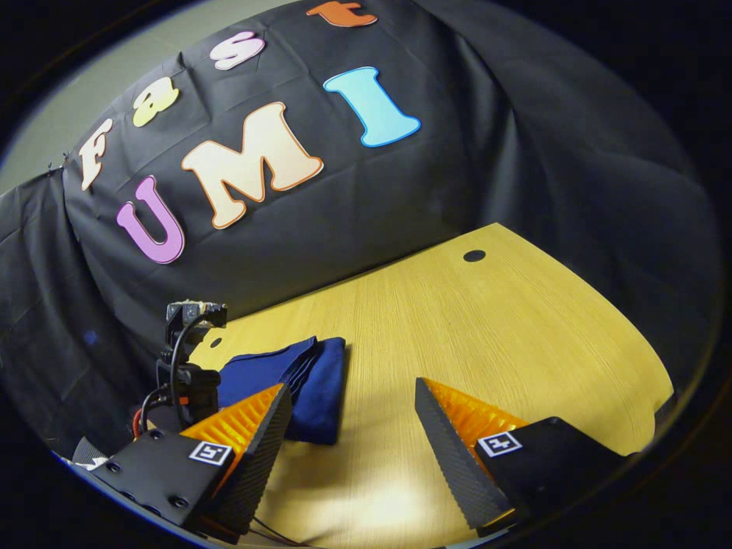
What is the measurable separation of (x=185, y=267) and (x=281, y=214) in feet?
1.322

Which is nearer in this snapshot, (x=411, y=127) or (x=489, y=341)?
(x=489, y=341)

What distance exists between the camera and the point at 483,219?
0.665 metres

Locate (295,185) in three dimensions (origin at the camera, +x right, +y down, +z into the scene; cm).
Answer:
(-17.8, -26.2, 58.9)

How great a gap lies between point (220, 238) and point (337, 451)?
67.5 centimetres

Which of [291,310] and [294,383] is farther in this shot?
[291,310]

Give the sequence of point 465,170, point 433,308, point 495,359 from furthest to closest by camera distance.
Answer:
1. point 465,170
2. point 433,308
3. point 495,359

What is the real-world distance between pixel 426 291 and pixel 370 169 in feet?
1.174

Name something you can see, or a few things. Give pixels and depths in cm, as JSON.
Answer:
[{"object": "jeans", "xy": [309, 380], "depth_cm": 37.6}]

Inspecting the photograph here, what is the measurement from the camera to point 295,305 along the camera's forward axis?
2.369 feet

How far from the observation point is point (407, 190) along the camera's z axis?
0.602 meters

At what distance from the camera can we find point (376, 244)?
665mm

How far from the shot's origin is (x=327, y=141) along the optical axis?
1.779 feet

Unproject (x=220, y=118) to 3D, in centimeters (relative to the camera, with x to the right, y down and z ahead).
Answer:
(-40.0, -50.9, 48.8)

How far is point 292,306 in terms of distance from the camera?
2.363 ft

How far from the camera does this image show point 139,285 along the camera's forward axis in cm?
67.2

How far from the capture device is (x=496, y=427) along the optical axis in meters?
0.083

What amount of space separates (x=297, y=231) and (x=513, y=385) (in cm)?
61.2
